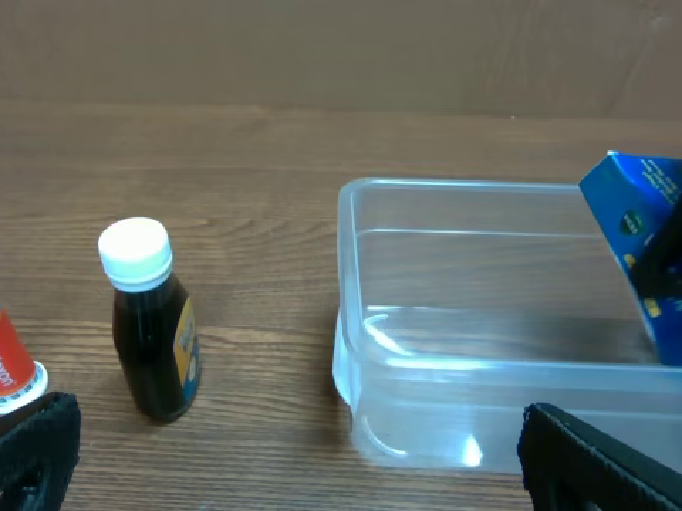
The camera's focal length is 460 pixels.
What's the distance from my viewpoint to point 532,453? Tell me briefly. About 9.5 cm from the camera.
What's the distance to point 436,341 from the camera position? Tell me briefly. Roughly 30.8 cm.
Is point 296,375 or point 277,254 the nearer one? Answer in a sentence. Point 296,375 is closer to the camera.
